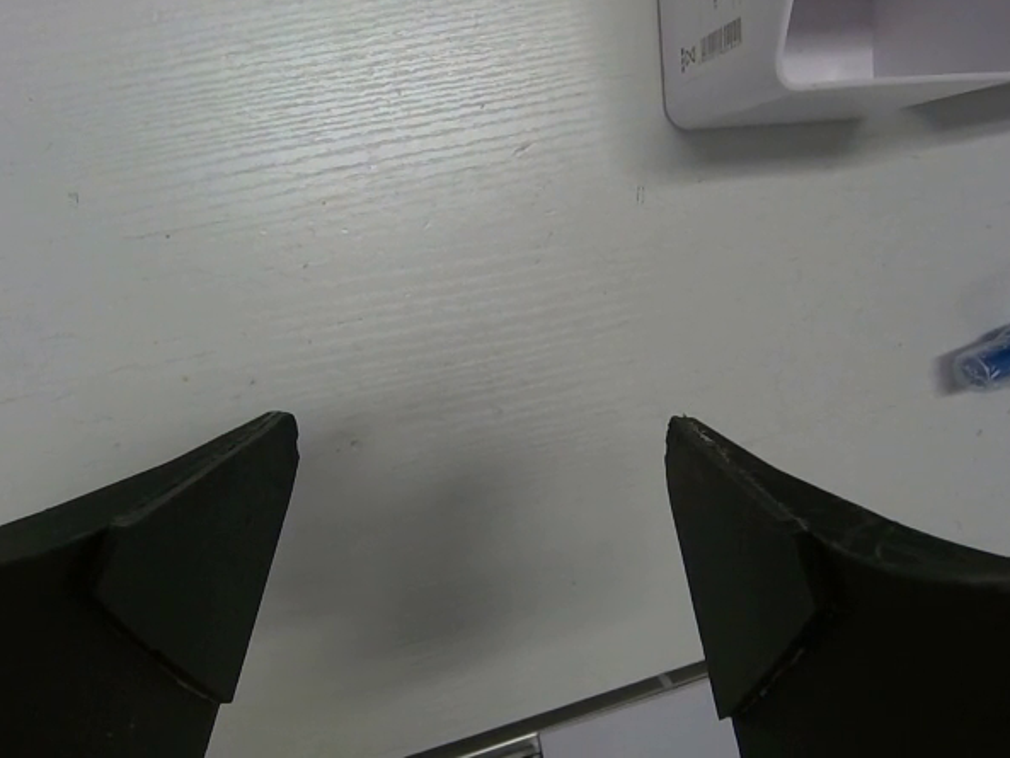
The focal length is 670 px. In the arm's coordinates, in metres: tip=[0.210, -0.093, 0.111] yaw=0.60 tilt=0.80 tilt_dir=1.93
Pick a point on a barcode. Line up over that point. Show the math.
Barcode: at (724, 38)
Spot straight below the gripper: (423, 371)
Offset right in the image ≈ 0.088 m
Offset up in the image ≈ 0.107 m
Image right, in the arm's axes = (cos(yaw), sin(yaw)) = (cos(0.60), sin(0.60)) = (0.825, 0.565)
Image up, in the arm's axes = (-sin(yaw), cos(yaw)) = (-0.565, 0.825)
Move = offset right * image right + offset up * image up = 0.088 * (0.825, 0.565) + 0.107 * (-0.565, 0.825) = (0.012, 0.138) m
Target = tip + move = (0.210, -0.093) + (0.012, 0.138) = (0.222, 0.045) m
Length of the move = sqrt(0.012^2 + 0.138^2) = 0.139 m
Already lined up (within 0.02 m)? 0.139 >= 0.02, so no
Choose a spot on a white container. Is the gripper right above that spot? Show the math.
White container: at (780, 29)
Spot straight below the gripper: (423, 371)
Offset right in the image ≈ 0.086 m
Offset up in the image ≈ 0.100 m
Image right, in the arm's axes = (cos(yaw), sin(yaw)) = (cos(0.60), sin(0.60)) = (0.825, 0.565)
Image up, in the arm's axes = (-sin(yaw), cos(yaw)) = (-0.565, 0.825)
Move = offset right * image right + offset up * image up = 0.086 * (0.825, 0.565) + 0.100 * (-0.565, 0.825) = (0.014, 0.131) m
Target = tip + move = (0.210, -0.093) + (0.014, 0.131) = (0.224, 0.038) m
Length of the move = sqrt(0.014^2 + 0.131^2) = 0.132 m
Lined up (within 0.02 m)? 0.132 >= 0.02, so no
